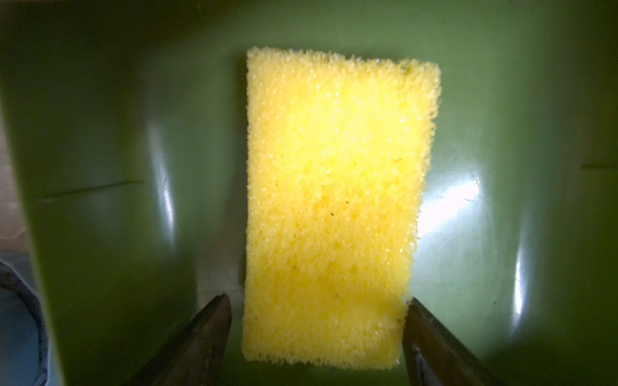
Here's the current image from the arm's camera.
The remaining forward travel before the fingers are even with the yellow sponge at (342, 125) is 1.6 centimeters.
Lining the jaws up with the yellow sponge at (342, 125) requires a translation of 1.1 centimeters right and 7.2 centimeters up.
